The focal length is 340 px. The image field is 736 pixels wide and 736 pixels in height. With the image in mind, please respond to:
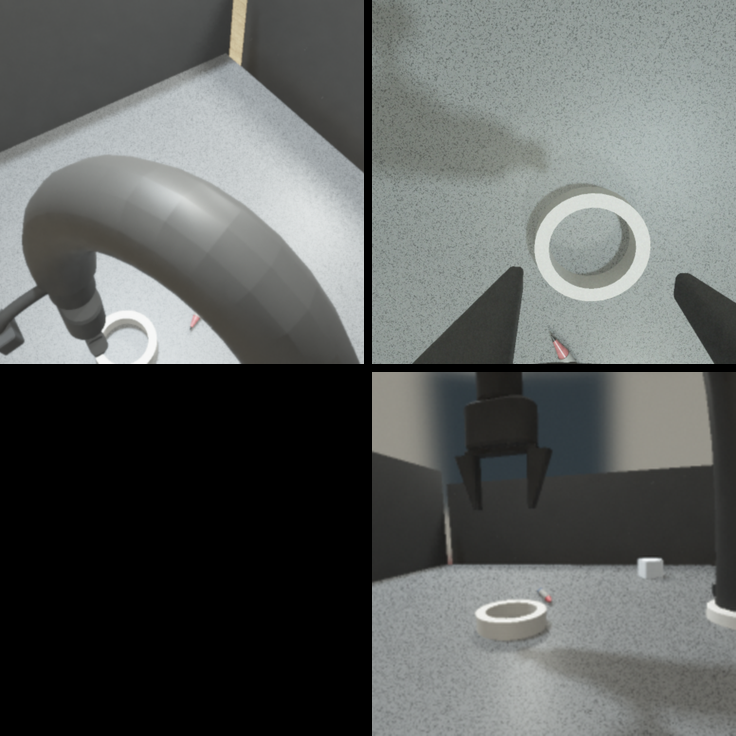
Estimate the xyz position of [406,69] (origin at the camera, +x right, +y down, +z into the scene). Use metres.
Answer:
(-0.124, -0.095, 0.282)

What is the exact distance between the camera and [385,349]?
1.122ft

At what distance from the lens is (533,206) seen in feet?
1.023

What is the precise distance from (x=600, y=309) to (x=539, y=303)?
0.200ft

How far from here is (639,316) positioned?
0.340 meters

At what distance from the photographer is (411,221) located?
1.025ft

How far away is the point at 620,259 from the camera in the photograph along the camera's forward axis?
0.325 metres

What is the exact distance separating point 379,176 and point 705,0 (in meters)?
0.313

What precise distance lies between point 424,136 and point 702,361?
0.351 m

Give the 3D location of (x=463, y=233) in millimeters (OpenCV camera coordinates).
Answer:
(-85, 49, 316)

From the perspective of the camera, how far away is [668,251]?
32.5 cm

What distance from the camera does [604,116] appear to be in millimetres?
295

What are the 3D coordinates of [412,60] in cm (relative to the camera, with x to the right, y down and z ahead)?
(-11.9, -10.2, 28.1)

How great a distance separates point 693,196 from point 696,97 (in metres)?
0.087

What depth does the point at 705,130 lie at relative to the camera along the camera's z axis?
30.0 centimetres

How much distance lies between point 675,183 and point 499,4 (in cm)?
21.4

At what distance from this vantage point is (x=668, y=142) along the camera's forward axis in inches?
11.87
